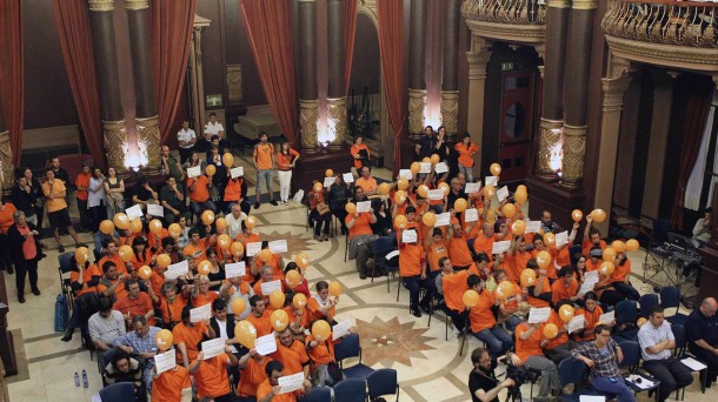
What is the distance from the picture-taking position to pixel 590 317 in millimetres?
10289

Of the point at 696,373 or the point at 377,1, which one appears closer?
the point at 696,373

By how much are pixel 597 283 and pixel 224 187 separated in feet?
25.3

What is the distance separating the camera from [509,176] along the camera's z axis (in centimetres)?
1942

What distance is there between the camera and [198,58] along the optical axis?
21.2 m

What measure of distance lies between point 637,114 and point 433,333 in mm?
6725

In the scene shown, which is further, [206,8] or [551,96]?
[206,8]

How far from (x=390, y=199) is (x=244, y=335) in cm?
651

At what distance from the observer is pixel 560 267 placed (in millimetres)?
12469

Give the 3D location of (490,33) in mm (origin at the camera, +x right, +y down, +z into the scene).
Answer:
(2781, -3554, 17172)

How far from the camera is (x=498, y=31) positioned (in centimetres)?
1683

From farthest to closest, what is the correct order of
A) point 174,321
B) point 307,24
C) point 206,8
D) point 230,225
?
point 206,8, point 307,24, point 230,225, point 174,321

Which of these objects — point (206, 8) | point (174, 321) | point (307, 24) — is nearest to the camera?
point (174, 321)

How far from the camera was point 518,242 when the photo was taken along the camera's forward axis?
1209 centimetres

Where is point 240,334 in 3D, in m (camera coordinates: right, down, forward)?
(-1.30, 1.47, 8.93)

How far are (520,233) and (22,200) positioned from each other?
8625 mm

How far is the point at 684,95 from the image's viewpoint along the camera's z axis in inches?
580

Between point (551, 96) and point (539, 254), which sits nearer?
point (539, 254)

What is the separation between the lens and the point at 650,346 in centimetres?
982

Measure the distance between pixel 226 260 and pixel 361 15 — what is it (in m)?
13.5

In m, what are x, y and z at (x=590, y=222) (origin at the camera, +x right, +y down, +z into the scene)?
(3.66, 0.34, 12.81)

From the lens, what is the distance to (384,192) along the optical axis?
14.1m

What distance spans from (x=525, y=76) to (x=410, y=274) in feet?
27.0
